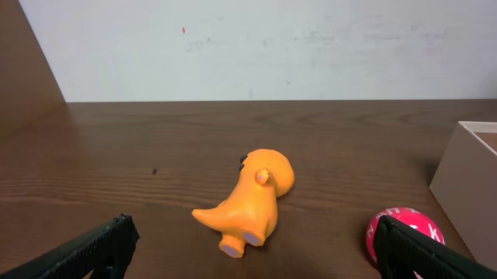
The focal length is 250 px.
the ball distance along gripper axis:
10 cm
the dinosaur distance along gripper axis:
13 cm
gripper lateral delta to the ball:
16 cm to the right
